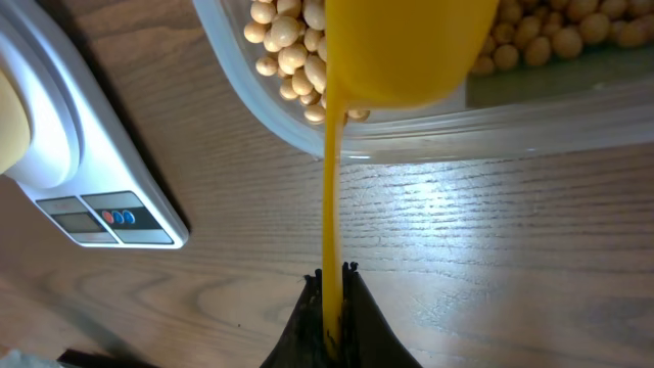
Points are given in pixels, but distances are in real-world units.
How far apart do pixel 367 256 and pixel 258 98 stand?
14.7 cm

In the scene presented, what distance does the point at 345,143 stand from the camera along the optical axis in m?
0.097

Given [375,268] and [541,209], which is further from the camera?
[375,268]

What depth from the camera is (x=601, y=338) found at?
184mm

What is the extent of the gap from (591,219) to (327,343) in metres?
0.154

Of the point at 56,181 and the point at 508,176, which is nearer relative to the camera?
the point at 508,176

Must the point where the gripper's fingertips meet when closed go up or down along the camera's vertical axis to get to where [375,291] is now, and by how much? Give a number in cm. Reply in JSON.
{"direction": "down", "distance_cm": 4.1}

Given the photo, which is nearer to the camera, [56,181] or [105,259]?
[56,181]

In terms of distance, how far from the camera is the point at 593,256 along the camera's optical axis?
161 millimetres

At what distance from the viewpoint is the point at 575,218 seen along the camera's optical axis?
6.10 inches

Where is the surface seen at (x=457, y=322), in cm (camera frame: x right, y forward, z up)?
(8.8, 21.7, -9.2)

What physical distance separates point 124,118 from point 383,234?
0.633 feet

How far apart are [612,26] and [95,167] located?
28.0 cm

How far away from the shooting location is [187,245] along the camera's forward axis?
283 millimetres

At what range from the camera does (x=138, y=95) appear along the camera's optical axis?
0.214 m

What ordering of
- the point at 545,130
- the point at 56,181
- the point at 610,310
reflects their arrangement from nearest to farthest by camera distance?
the point at 545,130, the point at 610,310, the point at 56,181

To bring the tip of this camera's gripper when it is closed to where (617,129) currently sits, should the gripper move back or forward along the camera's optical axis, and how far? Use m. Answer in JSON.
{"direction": "back", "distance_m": 0.021}

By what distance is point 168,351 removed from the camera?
16.80 inches

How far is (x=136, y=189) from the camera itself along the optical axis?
0.759ft

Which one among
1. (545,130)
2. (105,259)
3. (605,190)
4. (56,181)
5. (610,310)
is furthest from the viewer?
(105,259)

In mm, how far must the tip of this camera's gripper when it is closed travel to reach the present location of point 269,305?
209

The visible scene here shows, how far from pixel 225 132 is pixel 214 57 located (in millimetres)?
44

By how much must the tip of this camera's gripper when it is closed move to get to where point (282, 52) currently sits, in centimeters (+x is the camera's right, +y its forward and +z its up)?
(-1.2, 0.2, 7.3)

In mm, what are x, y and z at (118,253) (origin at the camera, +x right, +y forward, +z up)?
(-210, 335, -72)

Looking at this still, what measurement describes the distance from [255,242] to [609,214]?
0.683 ft

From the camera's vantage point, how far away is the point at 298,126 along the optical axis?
9.8 cm

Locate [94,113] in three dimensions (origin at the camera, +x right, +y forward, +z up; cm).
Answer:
(-14.5, 20.7, 4.3)
